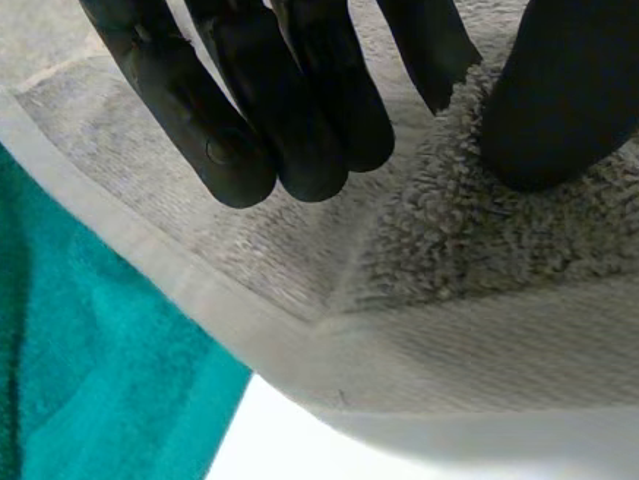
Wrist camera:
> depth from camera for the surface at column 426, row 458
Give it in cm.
Depth: 14.2 centimeters.
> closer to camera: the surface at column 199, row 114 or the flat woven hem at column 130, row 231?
The surface at column 199, row 114 is nearer the lens.
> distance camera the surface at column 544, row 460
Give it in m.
Looks like 0.126 meters.
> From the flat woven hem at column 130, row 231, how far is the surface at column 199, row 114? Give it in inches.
My estimate is 5.9 inches.
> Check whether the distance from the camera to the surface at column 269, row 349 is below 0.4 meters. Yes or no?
yes
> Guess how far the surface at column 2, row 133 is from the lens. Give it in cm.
Somewhere near 29.7 centimeters.
